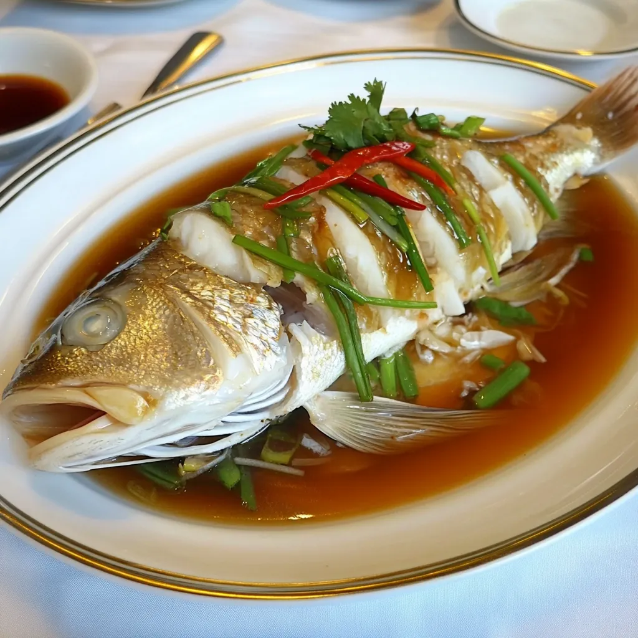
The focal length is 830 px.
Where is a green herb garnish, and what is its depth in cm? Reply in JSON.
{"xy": [324, 276], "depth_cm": 37.3}
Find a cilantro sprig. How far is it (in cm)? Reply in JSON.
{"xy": [362, 123], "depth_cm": 42.3}
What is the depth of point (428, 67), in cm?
55.1
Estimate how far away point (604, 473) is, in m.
0.363
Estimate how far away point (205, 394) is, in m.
0.349
